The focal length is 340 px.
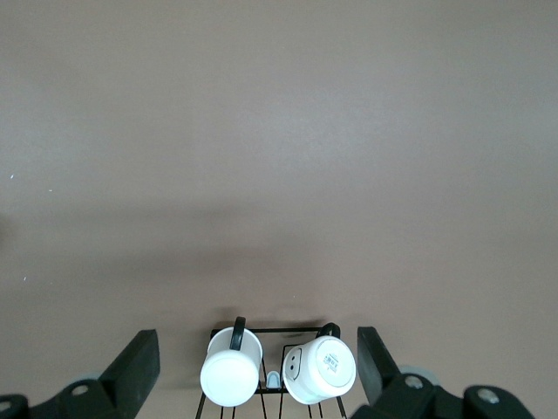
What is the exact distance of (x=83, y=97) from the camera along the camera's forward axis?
57.1cm

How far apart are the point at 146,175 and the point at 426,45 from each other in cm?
54.0

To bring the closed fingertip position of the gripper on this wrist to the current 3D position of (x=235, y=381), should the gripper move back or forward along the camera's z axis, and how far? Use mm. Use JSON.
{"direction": "forward", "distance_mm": 323}

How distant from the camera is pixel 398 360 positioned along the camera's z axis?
0.662m

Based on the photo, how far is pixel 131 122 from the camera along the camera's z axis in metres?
0.581

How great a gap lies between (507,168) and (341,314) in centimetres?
41.2

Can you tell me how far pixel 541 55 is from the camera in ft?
1.939

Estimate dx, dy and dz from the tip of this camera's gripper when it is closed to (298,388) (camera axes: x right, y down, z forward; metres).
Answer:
(0.038, 0.218, 0.360)

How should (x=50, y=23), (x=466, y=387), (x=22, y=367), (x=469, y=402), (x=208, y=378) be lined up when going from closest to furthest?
(x=469, y=402) < (x=208, y=378) < (x=50, y=23) < (x=22, y=367) < (x=466, y=387)

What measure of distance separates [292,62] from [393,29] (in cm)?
18.3

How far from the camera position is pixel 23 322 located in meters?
0.621

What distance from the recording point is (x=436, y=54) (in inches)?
23.00

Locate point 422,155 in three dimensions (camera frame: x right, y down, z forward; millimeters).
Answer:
(256, -100, 608)

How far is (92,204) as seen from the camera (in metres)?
0.597

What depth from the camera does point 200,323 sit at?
2.082ft

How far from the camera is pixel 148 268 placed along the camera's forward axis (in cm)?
61.6

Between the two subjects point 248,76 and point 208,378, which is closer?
point 208,378

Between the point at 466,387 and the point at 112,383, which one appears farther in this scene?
the point at 466,387

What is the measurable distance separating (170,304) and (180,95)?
1.236 feet

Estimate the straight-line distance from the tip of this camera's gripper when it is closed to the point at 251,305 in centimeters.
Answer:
48.7

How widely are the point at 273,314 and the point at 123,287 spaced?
0.282 m

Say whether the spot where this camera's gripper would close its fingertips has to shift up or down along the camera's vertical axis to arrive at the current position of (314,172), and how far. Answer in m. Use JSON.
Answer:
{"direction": "up", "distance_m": 0.129}

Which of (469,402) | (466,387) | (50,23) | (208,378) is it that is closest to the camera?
(469,402)

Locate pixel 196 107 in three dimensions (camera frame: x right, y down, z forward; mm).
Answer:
(-146, -178, 582)

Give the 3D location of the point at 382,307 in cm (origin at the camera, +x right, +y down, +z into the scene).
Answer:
(19.4, 18.6, 64.5)

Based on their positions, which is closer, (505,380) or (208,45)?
(208,45)

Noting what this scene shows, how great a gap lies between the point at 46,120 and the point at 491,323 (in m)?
0.905
